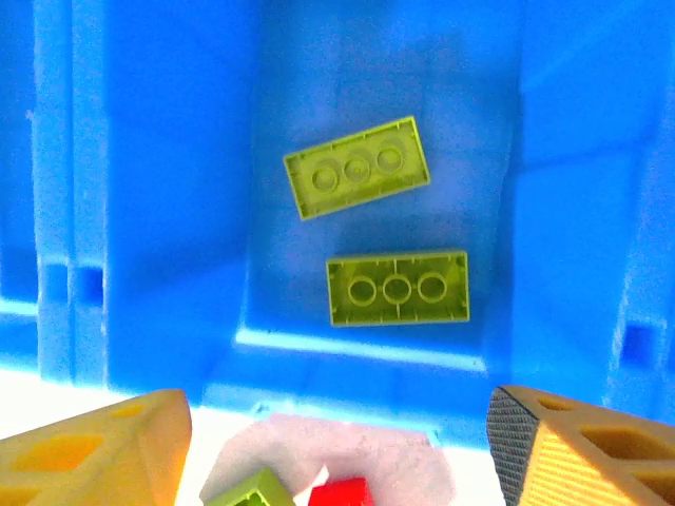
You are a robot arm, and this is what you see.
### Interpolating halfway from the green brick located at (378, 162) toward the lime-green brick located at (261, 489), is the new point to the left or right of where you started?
left

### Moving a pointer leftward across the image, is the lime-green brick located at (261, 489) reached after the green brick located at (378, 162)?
yes

